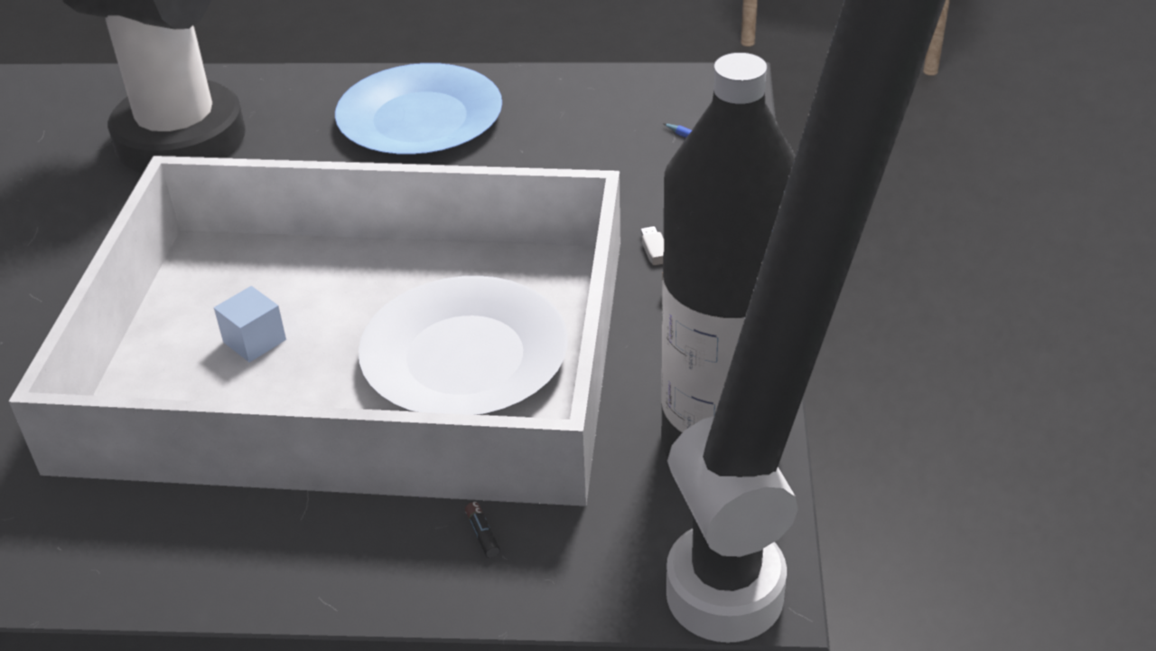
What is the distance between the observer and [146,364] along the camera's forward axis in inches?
42.36

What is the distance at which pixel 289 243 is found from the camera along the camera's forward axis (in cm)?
118.8

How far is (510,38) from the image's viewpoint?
2.904 meters

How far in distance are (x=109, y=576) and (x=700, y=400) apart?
1.366 ft

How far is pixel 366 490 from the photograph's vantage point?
3.175ft

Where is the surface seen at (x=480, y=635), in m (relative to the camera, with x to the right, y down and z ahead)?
(-0.063, 0.199, 0.875)

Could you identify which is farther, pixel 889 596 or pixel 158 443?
pixel 889 596

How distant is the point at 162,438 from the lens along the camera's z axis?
0.953m

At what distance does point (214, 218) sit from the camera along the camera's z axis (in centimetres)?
119.4

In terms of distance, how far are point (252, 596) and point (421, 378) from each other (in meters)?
0.221

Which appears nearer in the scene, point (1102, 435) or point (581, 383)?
point (581, 383)

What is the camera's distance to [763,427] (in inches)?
30.02

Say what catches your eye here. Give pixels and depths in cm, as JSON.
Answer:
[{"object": "plate", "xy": [463, 345], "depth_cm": 107.4}, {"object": "bottle", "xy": [716, 238], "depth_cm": 82.4}]

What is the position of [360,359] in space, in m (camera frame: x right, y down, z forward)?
(-0.167, 0.026, 1.048)

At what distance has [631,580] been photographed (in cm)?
90.4

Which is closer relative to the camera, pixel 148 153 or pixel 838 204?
pixel 838 204

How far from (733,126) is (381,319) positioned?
39.3cm

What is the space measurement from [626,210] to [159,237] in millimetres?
404
